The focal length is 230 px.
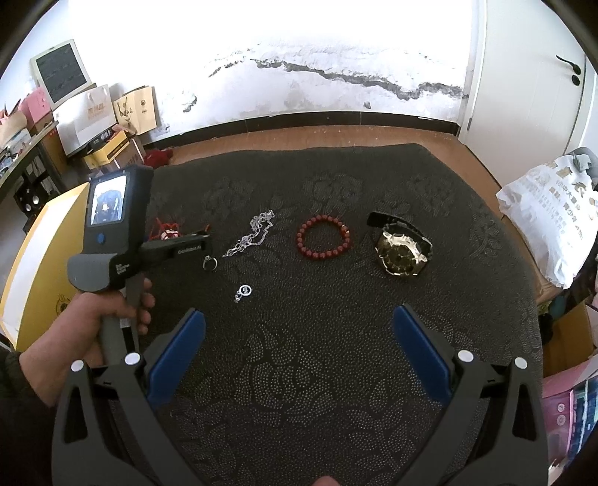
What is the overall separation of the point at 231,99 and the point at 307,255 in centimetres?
149.9

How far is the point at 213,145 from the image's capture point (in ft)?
4.695

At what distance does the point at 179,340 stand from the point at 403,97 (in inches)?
68.59

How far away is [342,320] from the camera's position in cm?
21.8

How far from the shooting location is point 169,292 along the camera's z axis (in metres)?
0.250

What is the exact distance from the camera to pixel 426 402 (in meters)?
0.154

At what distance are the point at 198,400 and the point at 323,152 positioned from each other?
1.403 ft

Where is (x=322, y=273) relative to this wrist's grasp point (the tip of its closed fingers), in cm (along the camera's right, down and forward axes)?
(2.3, -0.5, 12.3)

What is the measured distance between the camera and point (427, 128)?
4.522ft

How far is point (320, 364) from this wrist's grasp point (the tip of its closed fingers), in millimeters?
99

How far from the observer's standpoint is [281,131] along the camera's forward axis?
1441mm

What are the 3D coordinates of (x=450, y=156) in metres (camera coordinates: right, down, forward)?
(0.980, -0.579, 1.185)

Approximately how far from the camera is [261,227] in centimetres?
30.1

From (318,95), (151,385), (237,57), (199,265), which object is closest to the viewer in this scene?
(151,385)

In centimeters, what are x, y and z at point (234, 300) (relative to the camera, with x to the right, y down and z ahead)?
(-7.3, 6.1, 24.0)

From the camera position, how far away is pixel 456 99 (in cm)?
114.8

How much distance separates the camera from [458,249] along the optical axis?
0.254 m

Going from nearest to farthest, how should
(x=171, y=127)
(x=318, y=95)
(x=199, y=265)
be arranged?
1. (x=199, y=265)
2. (x=318, y=95)
3. (x=171, y=127)

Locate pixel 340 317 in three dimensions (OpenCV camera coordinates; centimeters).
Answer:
(4.0, 7.2, 22.0)

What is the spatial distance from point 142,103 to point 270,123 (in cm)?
97.0

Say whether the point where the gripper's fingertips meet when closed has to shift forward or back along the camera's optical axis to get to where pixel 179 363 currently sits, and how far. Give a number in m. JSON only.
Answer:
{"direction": "back", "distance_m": 0.052}

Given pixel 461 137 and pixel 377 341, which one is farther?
pixel 461 137

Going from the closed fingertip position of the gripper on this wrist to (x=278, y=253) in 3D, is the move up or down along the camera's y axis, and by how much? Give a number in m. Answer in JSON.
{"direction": "up", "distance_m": 0.026}

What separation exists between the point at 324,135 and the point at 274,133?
34.5cm

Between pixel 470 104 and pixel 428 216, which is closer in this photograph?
pixel 428 216

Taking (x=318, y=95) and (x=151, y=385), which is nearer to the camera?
(x=151, y=385)

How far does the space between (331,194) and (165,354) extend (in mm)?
303
